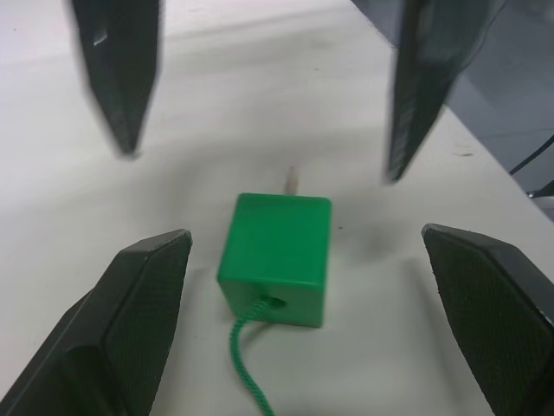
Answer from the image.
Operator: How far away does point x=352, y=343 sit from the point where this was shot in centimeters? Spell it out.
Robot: Ten centimetres.
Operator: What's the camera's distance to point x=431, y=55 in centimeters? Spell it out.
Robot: Seven centimetres.
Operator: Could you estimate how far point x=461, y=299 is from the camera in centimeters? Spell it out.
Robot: Eight centimetres.
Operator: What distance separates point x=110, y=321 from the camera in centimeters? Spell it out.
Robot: Six centimetres.
